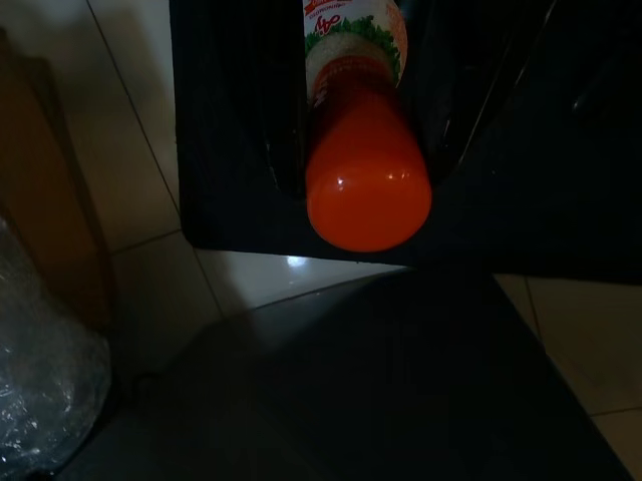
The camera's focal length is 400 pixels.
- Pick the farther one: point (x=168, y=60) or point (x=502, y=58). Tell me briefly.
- Point (x=168, y=60) is the farther one.
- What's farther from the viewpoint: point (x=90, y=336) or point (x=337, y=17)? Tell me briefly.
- Farther: point (x=90, y=336)
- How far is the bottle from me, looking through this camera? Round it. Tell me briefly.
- It's roughly 7 cm from the lens.
